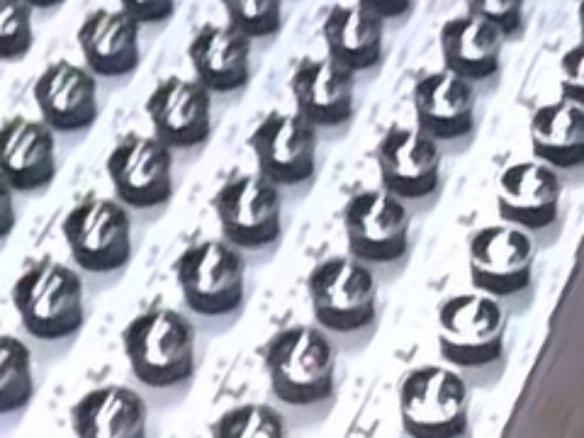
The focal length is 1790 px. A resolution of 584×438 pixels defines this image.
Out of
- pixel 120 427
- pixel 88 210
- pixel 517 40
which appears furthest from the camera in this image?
pixel 517 40

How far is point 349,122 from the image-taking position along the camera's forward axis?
65.8 cm

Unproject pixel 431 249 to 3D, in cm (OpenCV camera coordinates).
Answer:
(4.8, 1.0, 61.3)

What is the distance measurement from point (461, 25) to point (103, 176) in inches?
5.84

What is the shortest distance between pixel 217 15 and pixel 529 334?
0.189 m

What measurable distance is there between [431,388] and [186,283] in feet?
0.316

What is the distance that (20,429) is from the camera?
56.8cm

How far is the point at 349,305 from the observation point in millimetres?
589

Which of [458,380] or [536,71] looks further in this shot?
[536,71]

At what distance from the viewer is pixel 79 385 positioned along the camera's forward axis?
577mm

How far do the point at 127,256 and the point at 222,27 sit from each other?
119 mm

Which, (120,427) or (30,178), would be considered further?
(30,178)

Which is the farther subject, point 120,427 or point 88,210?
point 88,210

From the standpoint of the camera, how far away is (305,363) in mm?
567

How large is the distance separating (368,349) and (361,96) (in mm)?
122

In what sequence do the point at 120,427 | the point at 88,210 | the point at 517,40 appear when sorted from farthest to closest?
the point at 517,40
the point at 88,210
the point at 120,427

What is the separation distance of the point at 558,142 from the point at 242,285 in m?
0.125

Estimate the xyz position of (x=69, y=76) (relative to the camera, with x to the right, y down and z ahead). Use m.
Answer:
(-0.083, -0.053, 0.670)

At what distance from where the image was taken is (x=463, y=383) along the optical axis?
1.853ft

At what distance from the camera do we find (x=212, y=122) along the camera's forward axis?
25.92 inches

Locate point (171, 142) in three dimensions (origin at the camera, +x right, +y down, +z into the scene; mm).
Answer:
(-43, -27, 647)

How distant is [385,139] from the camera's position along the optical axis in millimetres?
636

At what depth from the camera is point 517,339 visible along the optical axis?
22.91 inches
